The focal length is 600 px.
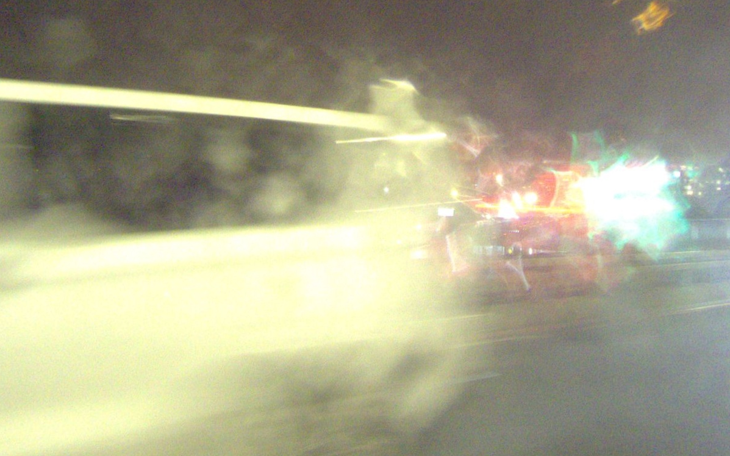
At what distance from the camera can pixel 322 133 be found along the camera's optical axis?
9.65 ft

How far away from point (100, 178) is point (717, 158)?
2655 inches

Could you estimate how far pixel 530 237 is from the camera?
1289cm

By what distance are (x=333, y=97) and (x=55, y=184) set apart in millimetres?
1349

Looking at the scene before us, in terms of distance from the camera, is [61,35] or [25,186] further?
[25,186]

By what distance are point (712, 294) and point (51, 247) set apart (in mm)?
10465

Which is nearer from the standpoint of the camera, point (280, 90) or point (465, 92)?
point (280, 90)

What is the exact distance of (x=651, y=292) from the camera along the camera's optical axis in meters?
9.89

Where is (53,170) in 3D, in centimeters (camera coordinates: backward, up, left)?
(-226, 21, 121)

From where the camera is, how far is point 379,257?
3.07 meters

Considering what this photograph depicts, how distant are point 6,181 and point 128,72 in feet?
2.26

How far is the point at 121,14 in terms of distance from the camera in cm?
225

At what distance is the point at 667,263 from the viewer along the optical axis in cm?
1032

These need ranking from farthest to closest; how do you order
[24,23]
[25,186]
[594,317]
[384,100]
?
[594,317], [384,100], [25,186], [24,23]

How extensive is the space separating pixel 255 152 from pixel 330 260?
62cm

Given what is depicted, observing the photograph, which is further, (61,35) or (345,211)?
(345,211)

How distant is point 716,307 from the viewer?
369 inches

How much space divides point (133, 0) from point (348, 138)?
1195 millimetres

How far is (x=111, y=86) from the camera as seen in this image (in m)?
2.45

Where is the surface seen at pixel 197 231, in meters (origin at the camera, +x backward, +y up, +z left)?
(-2.53, -0.02, 0.72)

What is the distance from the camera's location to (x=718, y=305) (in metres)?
9.39

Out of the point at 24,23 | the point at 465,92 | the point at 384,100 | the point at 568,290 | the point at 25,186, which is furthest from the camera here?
the point at 568,290

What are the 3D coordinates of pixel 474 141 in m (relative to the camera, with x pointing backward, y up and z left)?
(-3.62, 0.50, -0.65)
